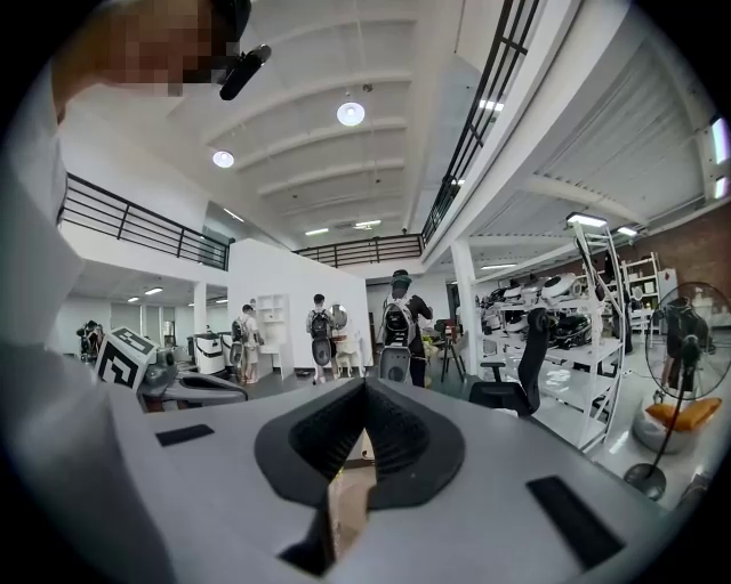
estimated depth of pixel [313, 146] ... 406.7 centimetres
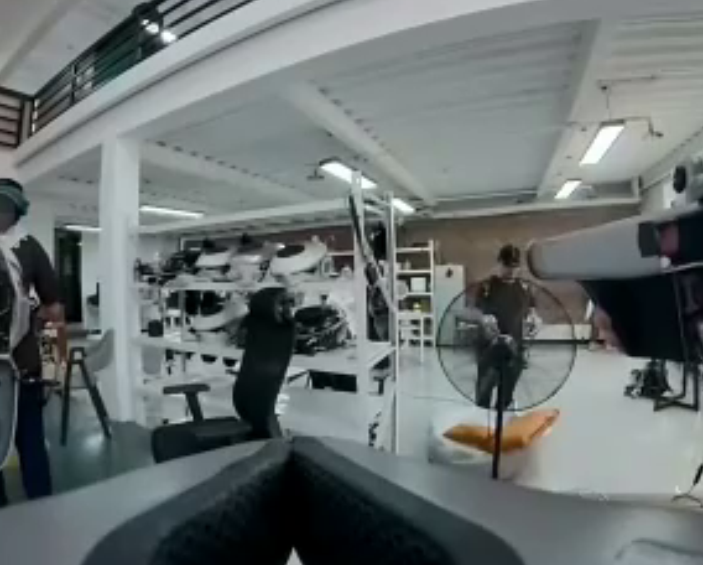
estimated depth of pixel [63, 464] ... 185.5 centimetres
